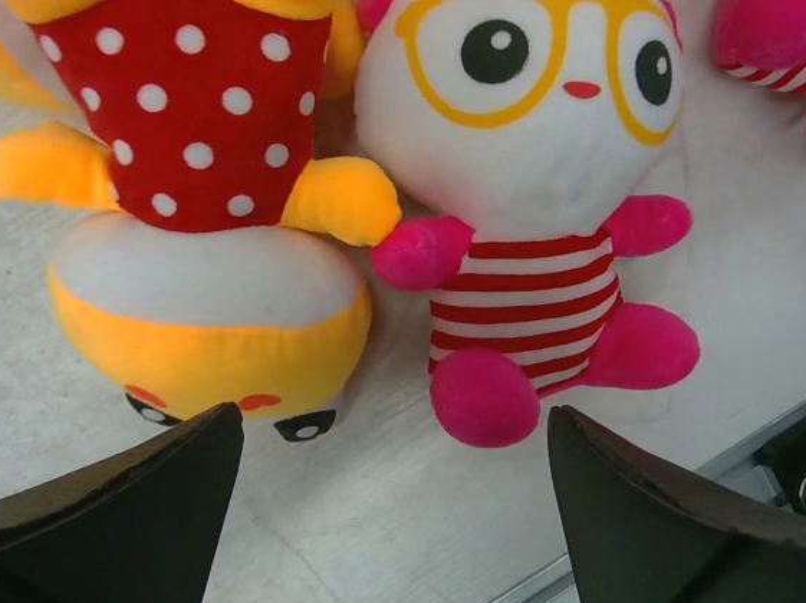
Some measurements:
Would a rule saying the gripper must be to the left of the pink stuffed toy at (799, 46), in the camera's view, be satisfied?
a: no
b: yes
b
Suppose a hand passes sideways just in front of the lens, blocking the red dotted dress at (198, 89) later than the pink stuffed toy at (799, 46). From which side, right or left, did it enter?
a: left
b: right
b
